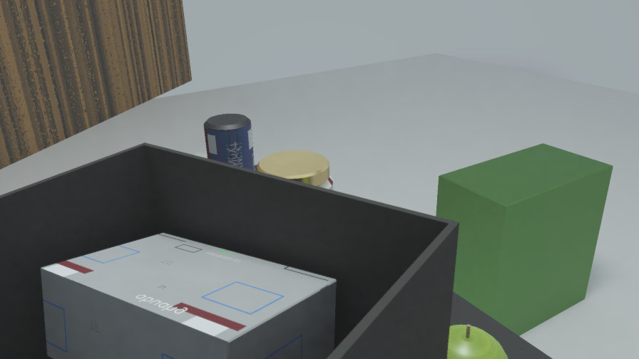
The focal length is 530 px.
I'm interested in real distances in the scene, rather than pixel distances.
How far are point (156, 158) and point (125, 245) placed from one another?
0.071 meters

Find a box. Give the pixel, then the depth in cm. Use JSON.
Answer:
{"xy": [185, 305], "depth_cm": 29.3}

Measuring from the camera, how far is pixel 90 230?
394mm

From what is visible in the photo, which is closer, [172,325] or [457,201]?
[172,325]

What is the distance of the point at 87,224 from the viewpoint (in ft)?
1.283

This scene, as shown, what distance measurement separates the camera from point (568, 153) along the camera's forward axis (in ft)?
6.035

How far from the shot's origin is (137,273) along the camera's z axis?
33.6 cm

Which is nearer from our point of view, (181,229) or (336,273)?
(336,273)

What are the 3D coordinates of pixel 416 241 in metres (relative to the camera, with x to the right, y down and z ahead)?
(0.056, 0.035, 0.305)

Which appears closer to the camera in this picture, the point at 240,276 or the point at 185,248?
the point at 240,276

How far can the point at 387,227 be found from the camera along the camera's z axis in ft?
1.029

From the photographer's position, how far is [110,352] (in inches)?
12.25

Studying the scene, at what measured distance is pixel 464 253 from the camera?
5.515ft

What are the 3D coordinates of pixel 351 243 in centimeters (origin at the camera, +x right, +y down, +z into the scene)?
(2.0, 4.0, 33.4)

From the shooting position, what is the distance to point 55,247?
0.373 meters

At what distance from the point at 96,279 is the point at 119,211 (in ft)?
0.316

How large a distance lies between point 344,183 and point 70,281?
8.702 feet

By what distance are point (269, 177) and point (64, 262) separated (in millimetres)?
147
